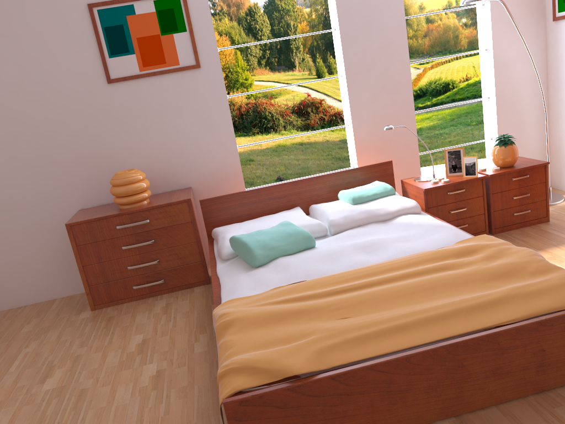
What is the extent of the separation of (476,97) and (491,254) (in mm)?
3946

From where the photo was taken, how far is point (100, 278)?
3255 mm

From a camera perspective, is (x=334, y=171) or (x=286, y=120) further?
(x=286, y=120)

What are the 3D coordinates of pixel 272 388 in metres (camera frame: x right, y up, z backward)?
(-0.03, -0.58, -1.61)

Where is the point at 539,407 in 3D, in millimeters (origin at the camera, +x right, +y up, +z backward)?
(910, -693, -1733)

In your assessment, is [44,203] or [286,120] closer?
[44,203]

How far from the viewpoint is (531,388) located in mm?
1789

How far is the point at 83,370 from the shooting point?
8.36 ft

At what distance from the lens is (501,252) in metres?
2.22

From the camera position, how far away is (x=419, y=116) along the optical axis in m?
5.76

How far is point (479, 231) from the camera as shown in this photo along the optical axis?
131 inches

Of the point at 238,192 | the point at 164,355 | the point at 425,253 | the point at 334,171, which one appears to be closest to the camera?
the point at 425,253

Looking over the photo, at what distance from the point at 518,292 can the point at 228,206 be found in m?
2.06

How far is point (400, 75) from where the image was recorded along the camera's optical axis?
146 inches

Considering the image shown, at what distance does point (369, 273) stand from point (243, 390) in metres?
0.87

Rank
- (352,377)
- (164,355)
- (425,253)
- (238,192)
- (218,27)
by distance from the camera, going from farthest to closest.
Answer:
1. (218,27)
2. (238,192)
3. (164,355)
4. (425,253)
5. (352,377)

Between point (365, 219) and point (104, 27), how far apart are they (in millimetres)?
2153

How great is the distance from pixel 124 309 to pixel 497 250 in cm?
229

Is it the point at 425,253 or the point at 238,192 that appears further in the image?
the point at 238,192

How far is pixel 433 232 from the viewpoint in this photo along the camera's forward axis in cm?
273

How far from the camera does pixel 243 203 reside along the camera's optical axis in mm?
3465

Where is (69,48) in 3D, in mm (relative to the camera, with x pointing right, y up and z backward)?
(-1427, 1095, -3275)

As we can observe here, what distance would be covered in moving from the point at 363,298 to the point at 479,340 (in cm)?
49
